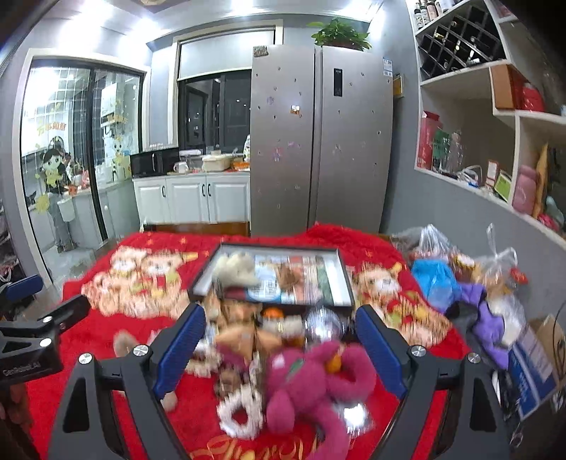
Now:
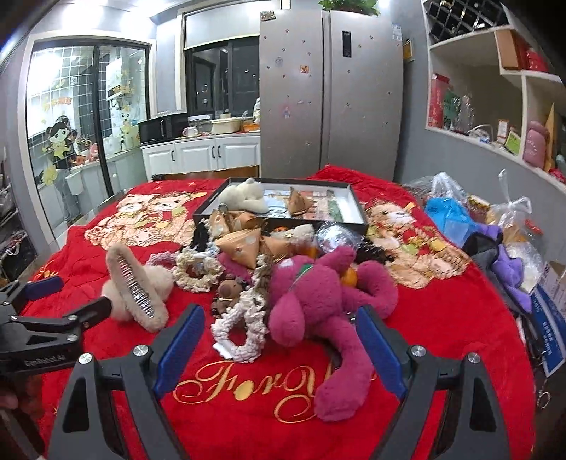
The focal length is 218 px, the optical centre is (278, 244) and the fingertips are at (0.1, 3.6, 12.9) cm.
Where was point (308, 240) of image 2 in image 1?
[297, 334]
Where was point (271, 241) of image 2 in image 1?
[264, 336]
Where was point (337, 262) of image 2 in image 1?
[323, 356]
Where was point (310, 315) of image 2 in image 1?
[299, 407]
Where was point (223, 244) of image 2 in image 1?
[220, 340]
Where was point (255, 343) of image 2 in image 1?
[255, 426]
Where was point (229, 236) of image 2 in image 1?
[225, 332]
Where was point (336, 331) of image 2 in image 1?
[320, 416]
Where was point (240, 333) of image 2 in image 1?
[242, 415]
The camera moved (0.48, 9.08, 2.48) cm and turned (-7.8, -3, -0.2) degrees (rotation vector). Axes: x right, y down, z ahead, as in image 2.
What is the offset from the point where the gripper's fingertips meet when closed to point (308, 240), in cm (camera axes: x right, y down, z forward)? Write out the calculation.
Match in image 1: (297, 334)
Lens distortion: too large to triangulate
Estimated depth ≈ 27.4 cm
Right of the camera = (x - centre x) · depth / focal length = (308 - 278) · 27.4 / 218 = 3.8 cm
Down from the camera = (y - centre y) · depth / focal length = (240 - 244) · 27.4 / 218 = -0.5 cm
Offset = (right, down, depth) - fingertips = (3.8, -0.5, 27.4) - (0.1, 3.6, 12.9) = (3.7, -4.1, 14.5) cm
Between the fingers? no
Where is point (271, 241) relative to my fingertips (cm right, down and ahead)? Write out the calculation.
Match in image 1: (264, 336)
Lens distortion: too large to triangulate
Estimated depth ≈ 26.3 cm
Right of the camera = (x - centre x) · depth / focal length = (271 - 278) · 26.3 / 218 = -0.8 cm
Down from the camera = (y - centre y) · depth / focal length = (241 - 244) · 26.3 / 218 = -0.4 cm
Offset = (right, down, depth) - fingertips = (-0.8, -0.4, 26.3) - (0.1, 3.6, 12.9) = (-0.9, -4.0, 13.4) cm
Between the fingers? no
